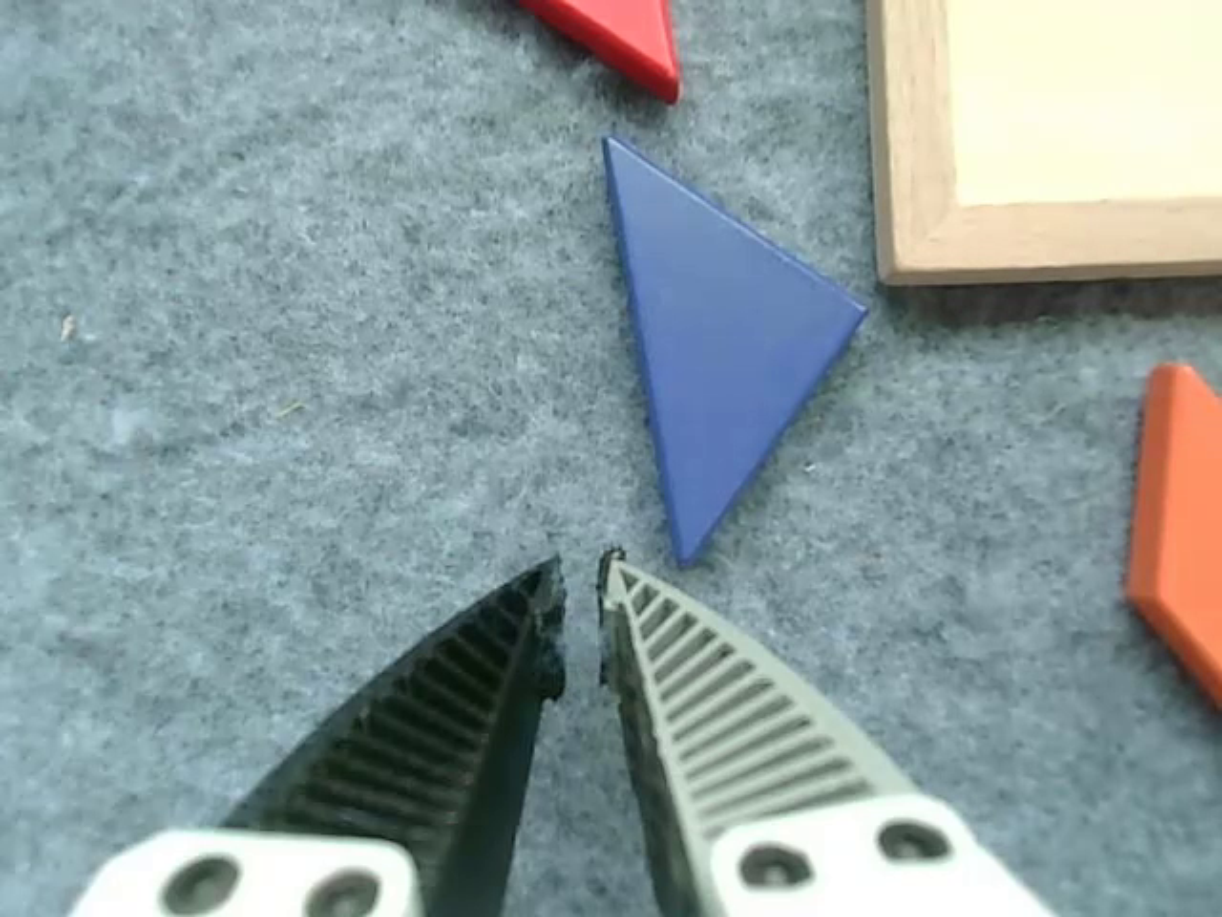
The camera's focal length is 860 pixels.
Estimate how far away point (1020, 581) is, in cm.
13.1
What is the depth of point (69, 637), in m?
0.136
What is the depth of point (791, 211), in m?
0.136
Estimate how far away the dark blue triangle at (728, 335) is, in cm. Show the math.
Actual span ≈ 3.3 cm
Edges: (638, 352), (865, 311)
Span in pixels = sqrt((865 - 638)^2 + (352 - 311)^2) = 231 px
Depth = focal length * actual span / span in pixels = 860 * 3.3 / 231 = 12.3 cm
